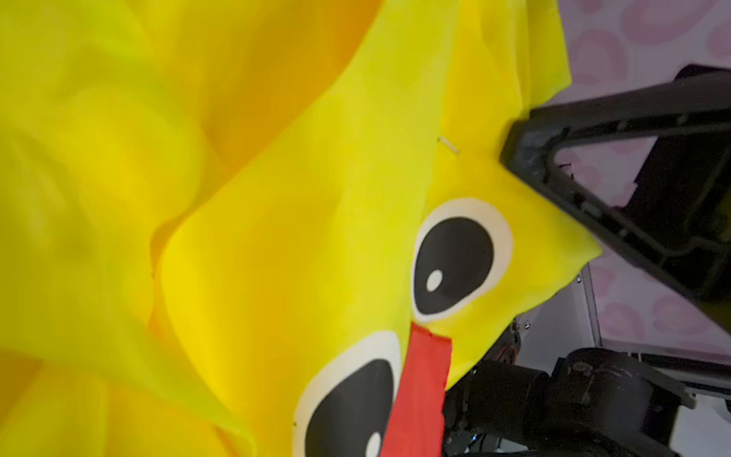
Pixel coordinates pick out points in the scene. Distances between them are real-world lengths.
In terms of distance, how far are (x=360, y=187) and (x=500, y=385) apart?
0.358 m

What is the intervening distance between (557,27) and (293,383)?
0.485ft

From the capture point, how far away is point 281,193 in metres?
0.096

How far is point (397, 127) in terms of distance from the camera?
4.29 inches

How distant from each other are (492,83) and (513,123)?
0.050 feet

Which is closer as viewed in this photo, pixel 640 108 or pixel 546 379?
pixel 640 108

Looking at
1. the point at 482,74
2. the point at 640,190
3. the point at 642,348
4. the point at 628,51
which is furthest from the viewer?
the point at 642,348

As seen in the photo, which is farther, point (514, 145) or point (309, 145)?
point (514, 145)

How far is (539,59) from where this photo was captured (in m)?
0.176

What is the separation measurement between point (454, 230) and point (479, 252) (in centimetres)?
1.4

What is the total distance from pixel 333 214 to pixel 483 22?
9.1 cm

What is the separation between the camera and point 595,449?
34.7 cm

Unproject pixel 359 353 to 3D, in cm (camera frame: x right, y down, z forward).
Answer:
(-0.2, 2.7, 10.3)

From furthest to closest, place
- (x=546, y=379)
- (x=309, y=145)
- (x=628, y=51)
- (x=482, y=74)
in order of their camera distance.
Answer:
(x=628, y=51), (x=546, y=379), (x=482, y=74), (x=309, y=145)

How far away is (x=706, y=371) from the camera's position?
664 mm

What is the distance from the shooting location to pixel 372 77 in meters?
0.103

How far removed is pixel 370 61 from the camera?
0.336ft

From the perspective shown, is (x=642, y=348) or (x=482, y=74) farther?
(x=642, y=348)

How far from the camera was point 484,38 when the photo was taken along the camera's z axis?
0.158 m

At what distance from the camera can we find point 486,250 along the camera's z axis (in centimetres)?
18.1

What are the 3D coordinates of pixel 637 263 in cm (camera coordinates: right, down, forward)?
(9.6, 1.3, 18.8)

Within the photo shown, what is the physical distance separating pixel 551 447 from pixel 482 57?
309 mm

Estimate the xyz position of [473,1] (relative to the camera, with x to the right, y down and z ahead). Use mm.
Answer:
(30, -62, 152)
